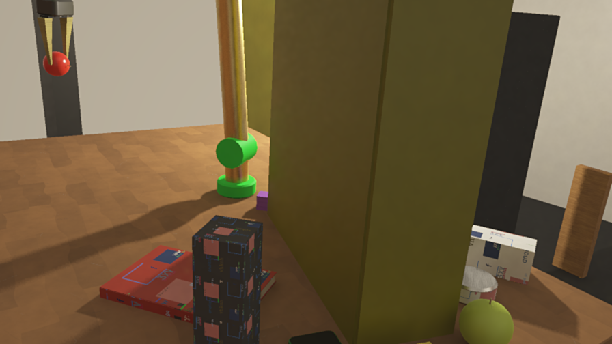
I'm wondering how far the box at [501, 254] is from the block at [261, 201]. Answer in a sentence.
The Euclidean distance from the block at [261, 201] to the box at [501, 254] measures 534 millimetres.
How far back from the lens is point [280, 52]? Tell me briefly.
The camera sees point [280, 52] at a depth of 972 millimetres.
Who's farther from the camera here, the block at [261, 201] or the box at [501, 254]? Answer in a sentence.
Of the block at [261, 201] and the box at [501, 254], the more remote from the camera is the block.
Quick one: depth of point [216, 301]? Answer in a sentence.
The distance between the camera and point [216, 301] comes out to 607 millimetres.
For this image, determine the depth of point [257, 182]. Tell me briefly.
Point [257, 182] is at a depth of 1339 millimetres.
If I'm looking through this camera, how far away is point [516, 271]? Tell me briefly.
The range from the camera to point [516, 271] is 900 millimetres.
